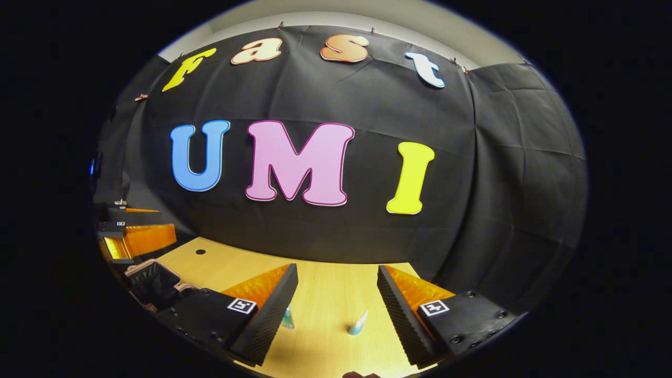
The spot at pixel [365, 72] appears at a camera distance of 46.8 cm.
The spot at pixel [480, 212] is at a depth of 56.0 cm.
In this image, the depth of the spot at pixel [380, 307] is roughly 40.5 cm.
The distance from the camera to the spot at pixel [305, 274] comes out to 57.1 cm.
The distance from the camera to the spot at pixel [302, 145] comes out to 50.9 cm.
The spot at pixel [333, 202] has a depth from the camera of 56.4 cm.
distance from the spot at pixel [305, 274] to the spot at pixel [302, 145] is roughly 52.9 cm
